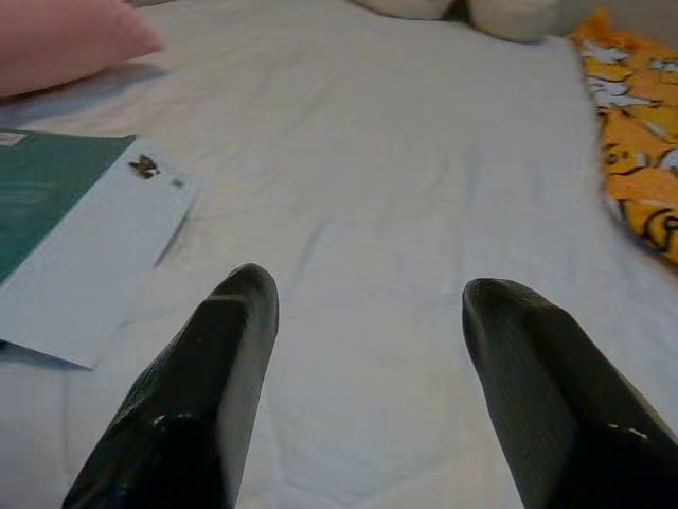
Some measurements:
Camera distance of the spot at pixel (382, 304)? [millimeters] About 320 millimeters
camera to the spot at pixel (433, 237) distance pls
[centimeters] About 38.9 centimeters
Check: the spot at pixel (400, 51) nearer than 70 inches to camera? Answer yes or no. Yes
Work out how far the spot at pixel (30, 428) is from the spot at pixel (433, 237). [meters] About 0.317 meters
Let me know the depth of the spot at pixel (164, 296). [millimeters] About 299 millimeters
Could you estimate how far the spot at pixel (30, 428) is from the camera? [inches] About 9.4 inches
